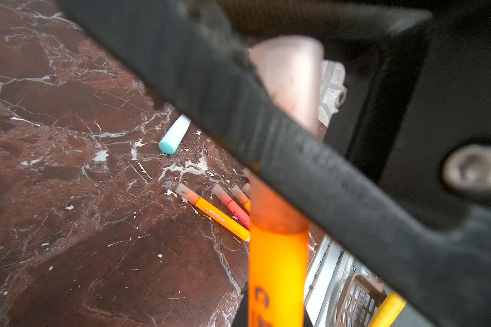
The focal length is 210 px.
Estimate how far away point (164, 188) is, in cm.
31.0
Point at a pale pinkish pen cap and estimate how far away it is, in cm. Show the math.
Location: (183, 189)
Opposite edges: (177, 186), (197, 200)
Span in pixels = √((197 - 177)² + (200 - 186)²) = 24 px
Physical span ≈ 3.5 cm
Depth = focal length · physical span / span in pixels = 210 · 3.5 / 24 = 30.6 cm
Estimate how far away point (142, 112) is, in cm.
36.2
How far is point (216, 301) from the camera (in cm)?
26.5
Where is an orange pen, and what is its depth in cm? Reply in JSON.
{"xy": [238, 230], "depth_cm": 32.0}
